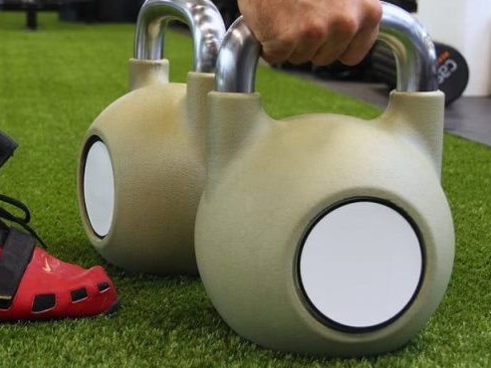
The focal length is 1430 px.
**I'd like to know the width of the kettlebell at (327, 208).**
about 7.7 inches

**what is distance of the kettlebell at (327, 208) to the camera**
about 44.0 inches

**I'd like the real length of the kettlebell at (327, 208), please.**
about 11.2 inches

